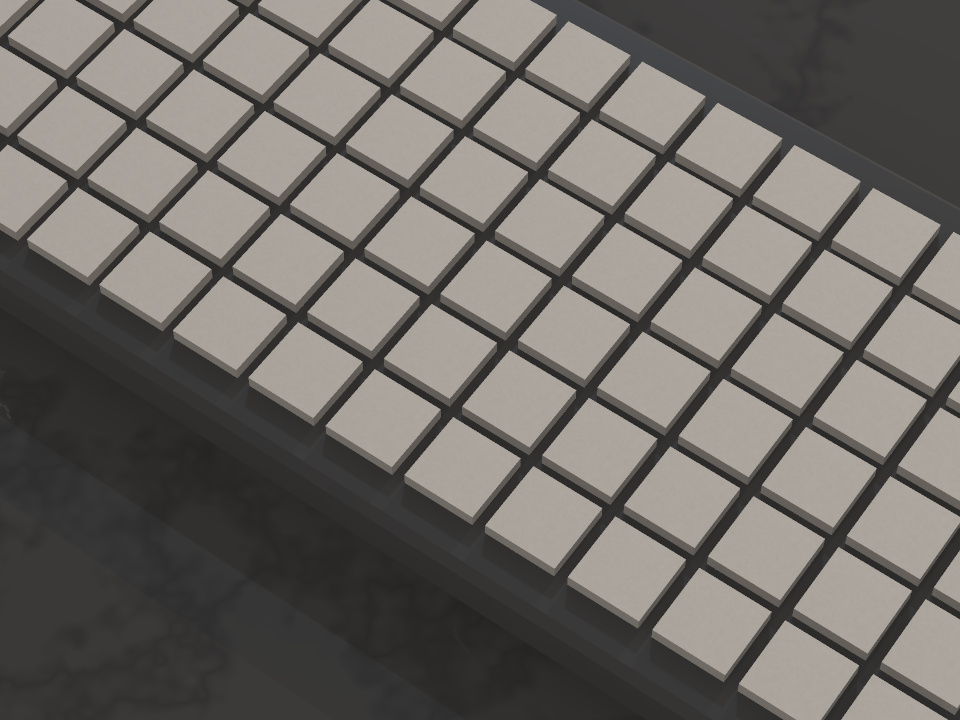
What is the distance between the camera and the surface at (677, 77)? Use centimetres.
57.4cm

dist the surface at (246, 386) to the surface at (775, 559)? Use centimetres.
10.9cm

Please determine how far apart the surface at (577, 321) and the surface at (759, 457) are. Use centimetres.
4.7cm

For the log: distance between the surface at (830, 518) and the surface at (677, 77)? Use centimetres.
11.2cm

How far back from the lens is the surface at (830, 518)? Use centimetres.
51.3cm

